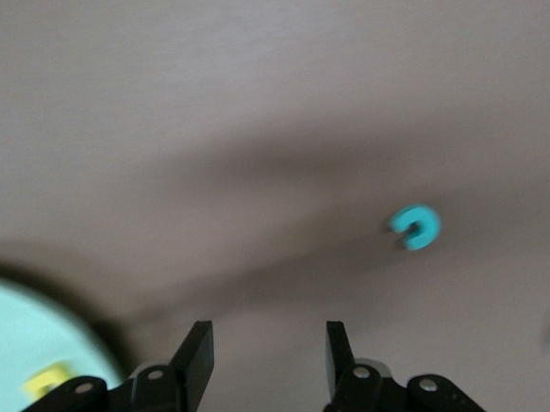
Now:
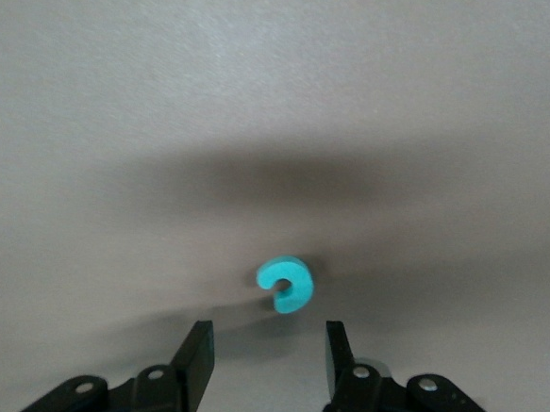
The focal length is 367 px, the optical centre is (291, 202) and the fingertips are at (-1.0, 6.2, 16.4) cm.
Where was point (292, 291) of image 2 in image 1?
[422, 231]
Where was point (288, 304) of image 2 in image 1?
[419, 241]
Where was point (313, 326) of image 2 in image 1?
[438, 258]
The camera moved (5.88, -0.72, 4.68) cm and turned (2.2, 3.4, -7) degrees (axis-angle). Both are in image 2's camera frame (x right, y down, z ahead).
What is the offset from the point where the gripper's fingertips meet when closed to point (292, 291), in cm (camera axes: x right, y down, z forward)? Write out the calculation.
Same point in image 1: (422, 231)
Lens distortion: small
With the camera's turn undone = (422, 231) rotated by (-2.2, -3.4, 7) degrees = (393, 259)
Shift in x = 393 - 292 = 101 px
Pixels from centre = 393 - 291 = 102 px
Depth = (focal length · move right - pixels from centre · move ahead) / shift = (367 · 5.88 - 102 · 4.68) / 101 = (2157.96 - 477.36) / 101 = 1680.6 / 101 = 16.6 cm
Right of the camera = (x - centre x) · depth / focal length = (292 - 291) · 16.6 / 367 = 0.0 cm
Down from the camera = (y - centre y) · depth / focal length = (291 - 202) · 16.6 / 367 = 4.0 cm
Offset = (right, down, depth) - fingertips = (0.0, 4.0, 16.6) - (-1.0, 6.2, 16.4) = (1.0, -2.2, 0.2) cm
Between the fingers? no
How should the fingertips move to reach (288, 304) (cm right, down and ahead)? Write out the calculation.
Same point in image 1: (419, 241)
Lens distortion: small
With the camera's turn undone = (419, 241) rotated by (-2.2, -3.4, 7) degrees = (389, 268)
Shift in x = 389 - 288 = 101 px
Pixels from centre = 389 - 291 = 98 px
Depth = (focal length · move right - pixels from centre · move ahead) / shift = (367 · 5.88 - 98 · 4.68) / 101 = (2157.96 - 458.64) / 101 = 1699.32 / 101 = 16.8 cm
Right of the camera = (x - centre x) · depth / focal length = (288 - 291) · 16.8 / 367 = -0.1 cm
Down from the camera = (y - centre y) · depth / focal length = (304 - 202) · 16.8 / 367 = 4.7 cm
Offset = (right, down, depth) - fingertips = (-0.1, 4.7, 16.8) - (-1.0, 6.2, 16.4) = (0.9, -1.5, 0.4) cm
Between the fingers? maybe
